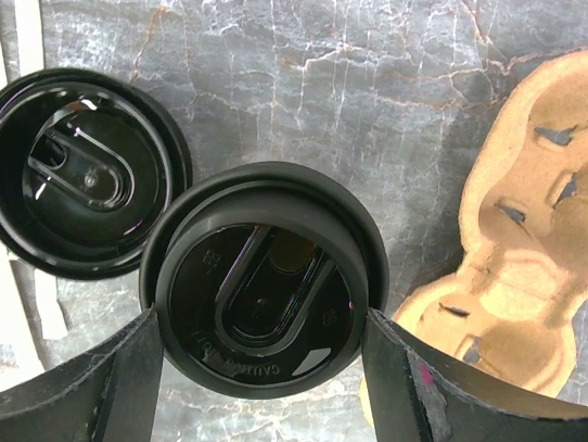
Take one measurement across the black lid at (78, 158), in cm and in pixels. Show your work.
Physical size: about 8.8 cm
Opposite edges: (17, 254), (126, 85)
Apparent size = sqrt((126 - 17)^2 + (254 - 85)^2) = 201 px
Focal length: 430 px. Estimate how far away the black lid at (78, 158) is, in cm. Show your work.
Depth = focal length * physical size / apparent size = 430 * 8.8 / 201 = 18.8 cm
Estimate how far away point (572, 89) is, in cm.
19.3
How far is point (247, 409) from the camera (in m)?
0.28
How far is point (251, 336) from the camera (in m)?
0.15
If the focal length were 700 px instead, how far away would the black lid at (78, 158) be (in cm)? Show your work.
Depth = focal length * physical size / apparent size = 700 * 8.8 / 201 = 30.6 cm
